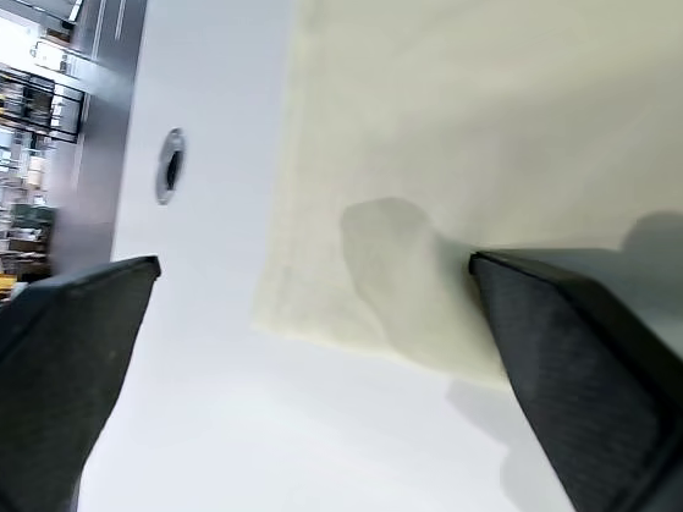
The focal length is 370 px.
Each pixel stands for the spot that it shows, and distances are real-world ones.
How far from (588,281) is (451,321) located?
47 mm

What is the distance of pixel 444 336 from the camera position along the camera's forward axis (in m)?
0.11

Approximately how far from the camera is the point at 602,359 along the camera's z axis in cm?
5.3

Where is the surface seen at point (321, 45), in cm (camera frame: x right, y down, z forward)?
(-1.0, -10.4, 18.5)

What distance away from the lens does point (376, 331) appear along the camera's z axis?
126mm

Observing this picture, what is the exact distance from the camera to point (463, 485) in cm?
10.7

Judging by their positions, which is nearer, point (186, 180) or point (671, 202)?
point (671, 202)

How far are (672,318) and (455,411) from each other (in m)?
0.06

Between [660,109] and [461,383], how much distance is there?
0.08m

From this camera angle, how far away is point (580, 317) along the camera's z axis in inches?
2.24

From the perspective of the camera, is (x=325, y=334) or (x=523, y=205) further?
(x=325, y=334)

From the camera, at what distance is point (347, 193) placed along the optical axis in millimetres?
149

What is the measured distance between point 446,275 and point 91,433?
9.2cm

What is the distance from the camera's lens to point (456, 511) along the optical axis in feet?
0.35

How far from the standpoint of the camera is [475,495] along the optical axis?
0.341ft

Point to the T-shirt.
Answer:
[466,95]

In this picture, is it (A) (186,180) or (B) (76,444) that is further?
(A) (186,180)

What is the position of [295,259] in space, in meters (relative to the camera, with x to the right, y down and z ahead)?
(-0.022, 0.002, 0.171)
